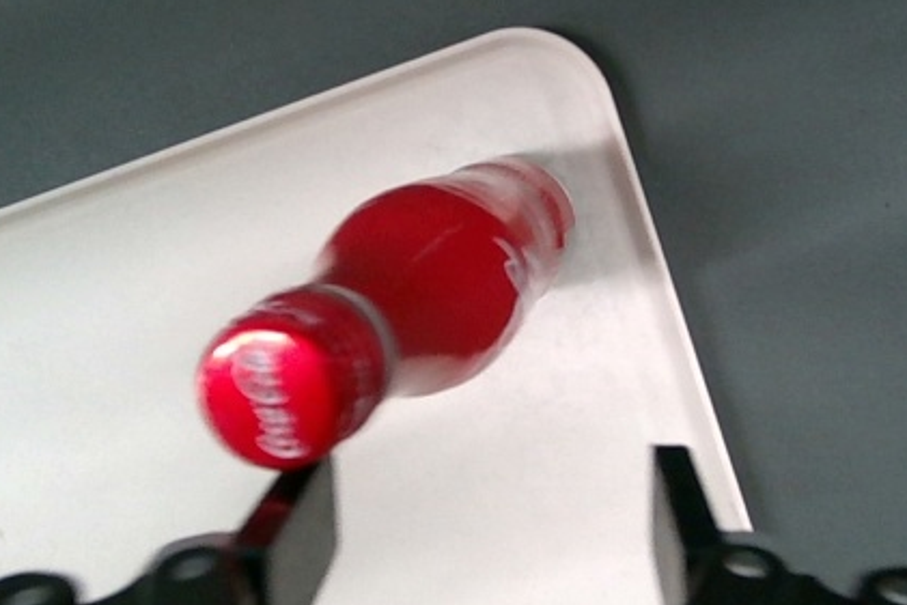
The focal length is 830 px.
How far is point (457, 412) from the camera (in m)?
0.324
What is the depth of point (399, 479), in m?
0.330
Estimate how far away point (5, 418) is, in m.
0.345
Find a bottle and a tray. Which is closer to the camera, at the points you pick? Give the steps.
Bottle: pixel (429, 274), depth ≈ 17.1 cm
Tray: pixel (18, 429), depth ≈ 34.5 cm
Depths: 17.1 < 34.5
Closer to the camera: bottle
